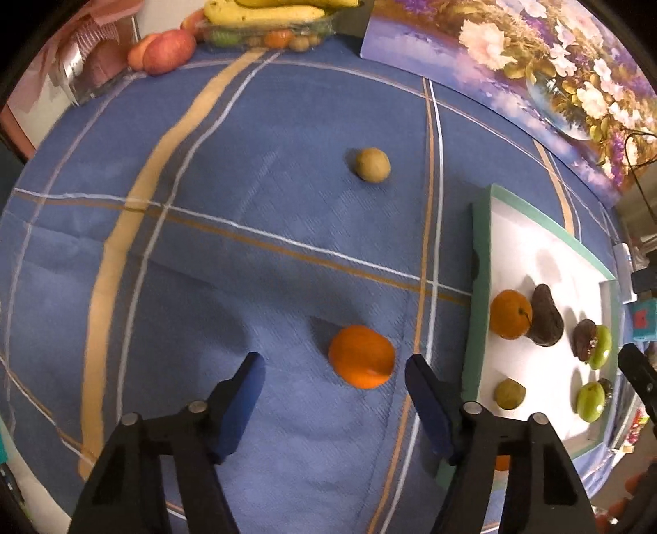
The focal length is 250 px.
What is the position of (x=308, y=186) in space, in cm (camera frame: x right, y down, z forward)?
(-1.7, -7.1, 16.5)

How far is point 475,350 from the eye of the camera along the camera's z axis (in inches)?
5.44

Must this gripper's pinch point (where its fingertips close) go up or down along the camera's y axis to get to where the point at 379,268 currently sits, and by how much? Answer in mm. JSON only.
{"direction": "up", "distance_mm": 48}

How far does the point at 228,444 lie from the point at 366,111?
0.26m

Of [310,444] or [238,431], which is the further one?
[310,444]

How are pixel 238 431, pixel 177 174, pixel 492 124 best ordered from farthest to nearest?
pixel 492 124, pixel 177 174, pixel 238 431

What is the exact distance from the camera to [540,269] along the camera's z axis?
0.18m

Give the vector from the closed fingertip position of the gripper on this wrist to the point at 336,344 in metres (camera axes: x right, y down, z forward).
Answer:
(0.003, -0.007, -0.006)

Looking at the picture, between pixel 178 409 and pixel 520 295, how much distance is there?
0.24 m

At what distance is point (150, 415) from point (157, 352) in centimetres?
4.5

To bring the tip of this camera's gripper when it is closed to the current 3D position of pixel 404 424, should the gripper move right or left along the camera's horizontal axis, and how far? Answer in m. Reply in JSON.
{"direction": "right", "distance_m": 0.046}

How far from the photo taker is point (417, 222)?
17.2 cm

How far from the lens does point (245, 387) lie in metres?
0.09

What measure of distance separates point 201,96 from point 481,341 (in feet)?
1.07

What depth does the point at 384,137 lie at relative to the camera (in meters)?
0.18

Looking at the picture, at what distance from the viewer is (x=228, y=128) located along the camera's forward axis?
16.9 cm

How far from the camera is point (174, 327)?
0.438 feet

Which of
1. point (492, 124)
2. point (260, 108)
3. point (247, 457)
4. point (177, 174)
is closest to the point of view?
point (247, 457)

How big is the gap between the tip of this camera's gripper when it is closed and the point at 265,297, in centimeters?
5.2

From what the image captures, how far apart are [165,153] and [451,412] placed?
10.00 inches

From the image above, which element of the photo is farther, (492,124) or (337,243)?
(492,124)

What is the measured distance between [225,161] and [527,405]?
1.048 feet

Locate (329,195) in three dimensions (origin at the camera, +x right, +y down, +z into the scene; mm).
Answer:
(-2, -65, 166)

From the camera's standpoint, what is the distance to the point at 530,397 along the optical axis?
0.15 meters

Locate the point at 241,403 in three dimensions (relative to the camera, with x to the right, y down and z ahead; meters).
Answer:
(-0.033, 0.042, 0.081)

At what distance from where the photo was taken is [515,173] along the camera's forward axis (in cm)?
20.5
